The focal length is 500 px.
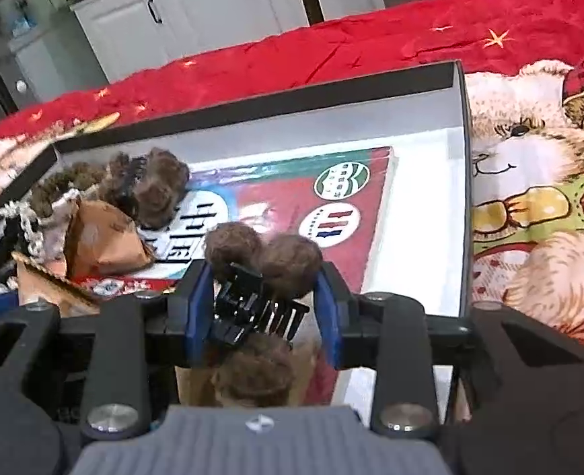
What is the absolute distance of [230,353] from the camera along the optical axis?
128 mm

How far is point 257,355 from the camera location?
0.127 metres

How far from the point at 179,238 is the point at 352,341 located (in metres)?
0.194

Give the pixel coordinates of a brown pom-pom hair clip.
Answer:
(264, 263)

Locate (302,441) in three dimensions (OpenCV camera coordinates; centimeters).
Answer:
(0.2, 2.5, 5.8)

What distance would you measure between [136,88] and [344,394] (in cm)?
49.5

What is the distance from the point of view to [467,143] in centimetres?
20.1

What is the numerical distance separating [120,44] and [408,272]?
6.970ft

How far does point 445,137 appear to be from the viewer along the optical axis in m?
0.259

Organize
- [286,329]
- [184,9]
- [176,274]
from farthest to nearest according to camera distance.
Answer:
[184,9] > [176,274] > [286,329]

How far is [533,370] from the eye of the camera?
0.068m

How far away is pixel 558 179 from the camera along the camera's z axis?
0.693 ft

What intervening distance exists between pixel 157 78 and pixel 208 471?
562mm

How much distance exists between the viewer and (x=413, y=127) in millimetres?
271

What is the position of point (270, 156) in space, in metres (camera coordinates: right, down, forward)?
(-0.013, -0.050, 0.306)

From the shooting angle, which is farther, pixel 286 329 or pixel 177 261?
pixel 177 261

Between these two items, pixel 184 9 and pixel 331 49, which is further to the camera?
pixel 184 9

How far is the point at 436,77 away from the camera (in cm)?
25.7
